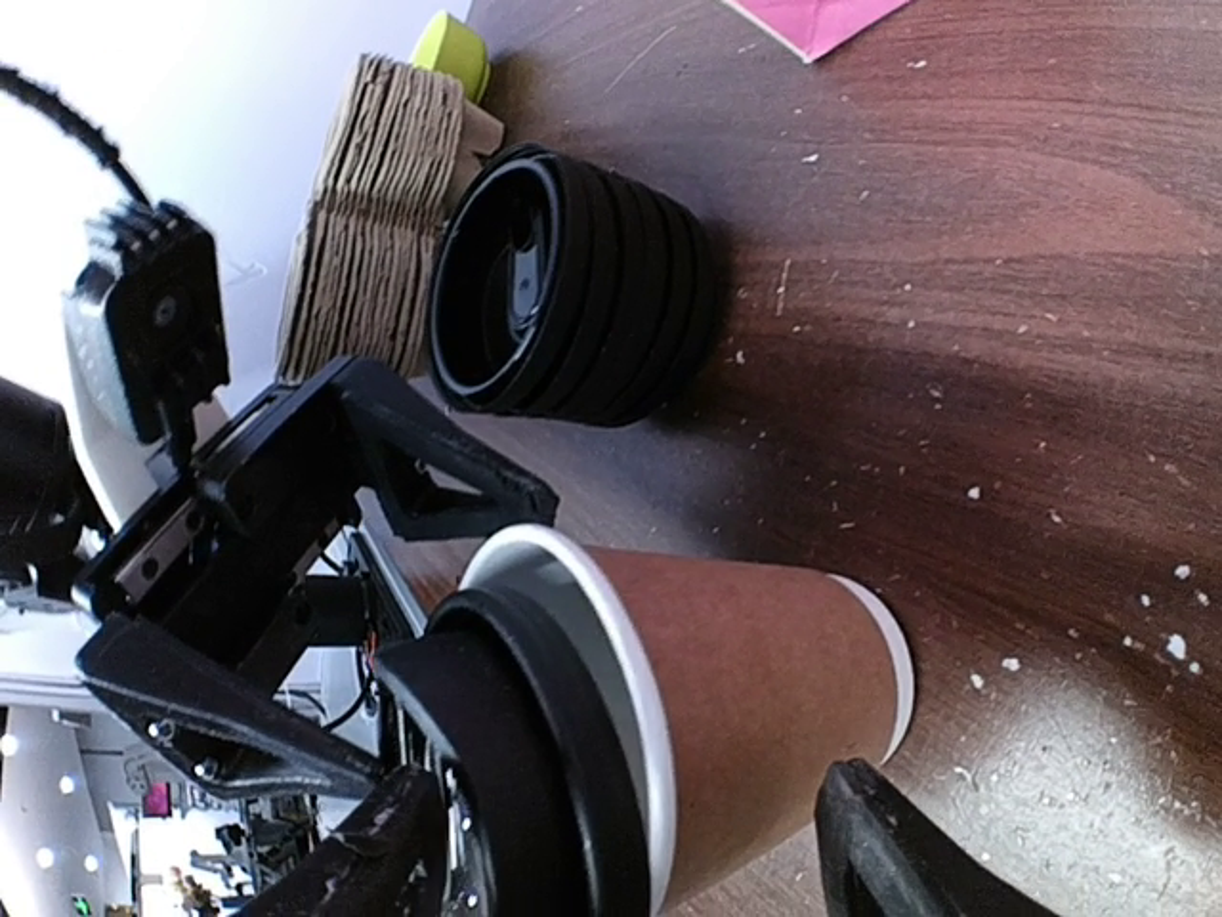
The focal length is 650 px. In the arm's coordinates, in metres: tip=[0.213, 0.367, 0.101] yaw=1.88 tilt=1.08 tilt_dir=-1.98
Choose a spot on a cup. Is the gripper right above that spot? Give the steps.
Cup: at (745, 677)
Spot straight below the gripper: (631, 802)
Error right in the image ≈ 0.004 m
Error up in the image ≈ 0.019 m
Image right, in the arm's axes = (cos(yaw), sin(yaw)) = (cos(1.88), sin(1.88)) = (-0.304, 0.953)
Image up, in the arm's axes = (-sin(yaw), cos(yaw)) = (-0.953, -0.304)
Move = error right * image right + error up * image up = 0.004 * (-0.304, 0.953) + 0.019 * (-0.953, -0.304) = (-0.019, -0.002) m
Target = tip + move = (0.213, 0.367) + (-0.019, -0.002) = (0.194, 0.365) m
Length of the move = sqrt((-0.019)^2 + (-0.002)^2) = 0.019 m
Lined up (within 0.02 m)? 0.019 < 0.02, so yes
